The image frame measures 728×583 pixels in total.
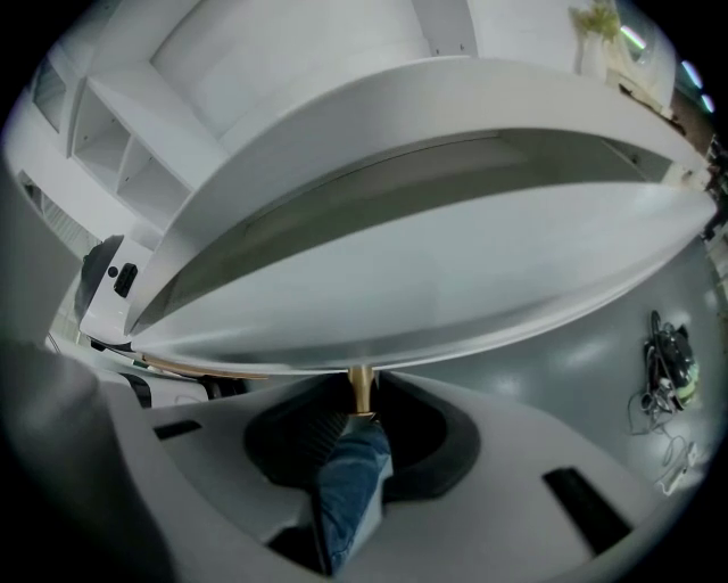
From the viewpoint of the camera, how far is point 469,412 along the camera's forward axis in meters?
0.055
